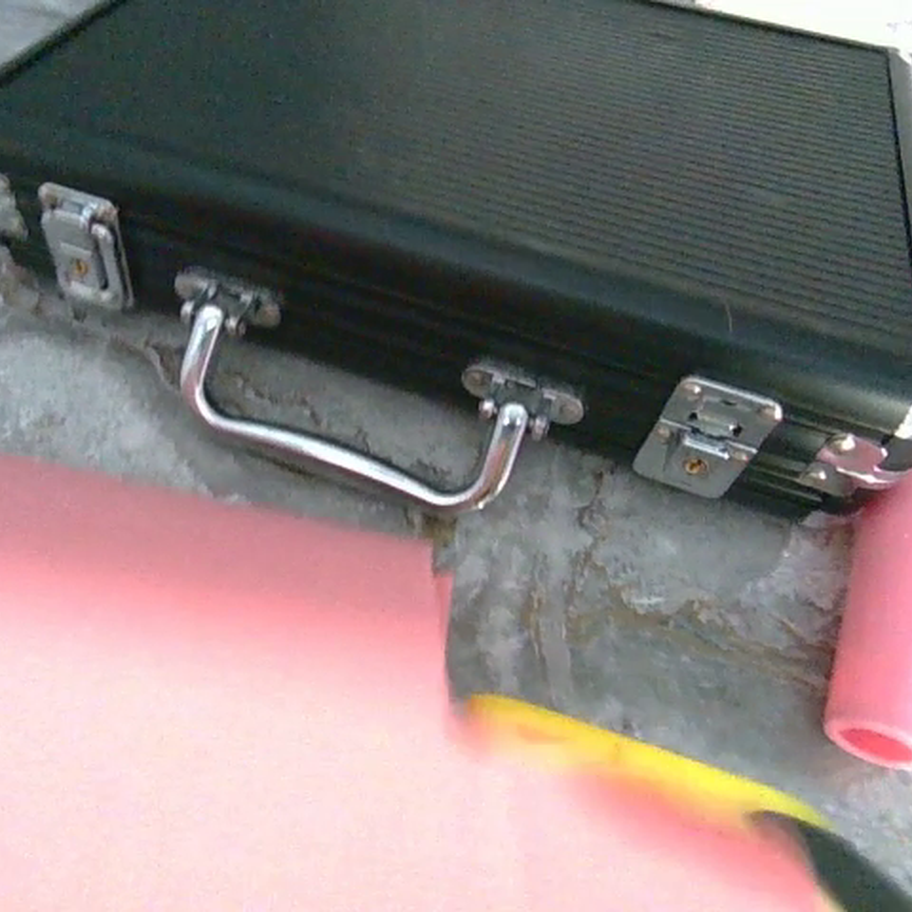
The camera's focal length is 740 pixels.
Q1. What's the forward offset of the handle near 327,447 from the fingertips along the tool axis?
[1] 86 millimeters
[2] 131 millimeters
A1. 2

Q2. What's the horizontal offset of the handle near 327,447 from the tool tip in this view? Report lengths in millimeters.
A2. Left by 12 millimeters

